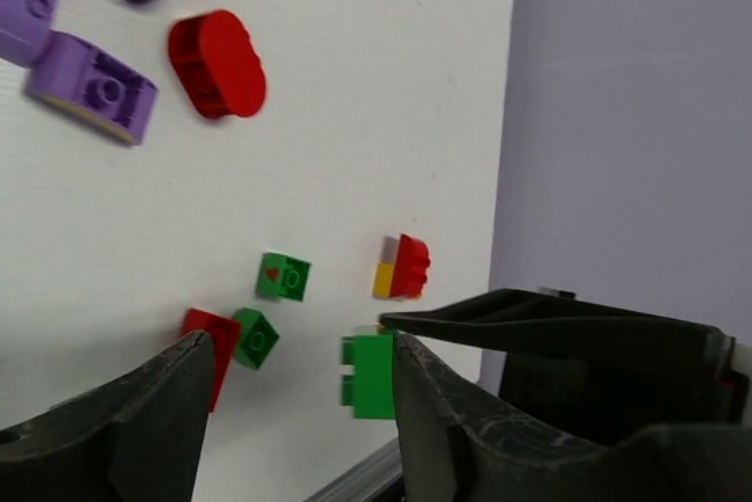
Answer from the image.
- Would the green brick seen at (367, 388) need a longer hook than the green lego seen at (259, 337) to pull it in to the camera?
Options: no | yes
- no
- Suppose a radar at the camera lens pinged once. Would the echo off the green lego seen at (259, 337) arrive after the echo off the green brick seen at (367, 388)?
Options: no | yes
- yes
